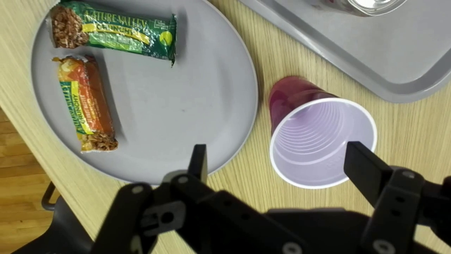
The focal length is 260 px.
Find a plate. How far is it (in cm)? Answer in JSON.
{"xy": [183, 105], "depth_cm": 32.8}
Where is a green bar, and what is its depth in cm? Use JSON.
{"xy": [119, 31], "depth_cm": 26.0}
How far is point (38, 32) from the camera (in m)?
0.28
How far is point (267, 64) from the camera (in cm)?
30.7
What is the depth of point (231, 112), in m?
0.33
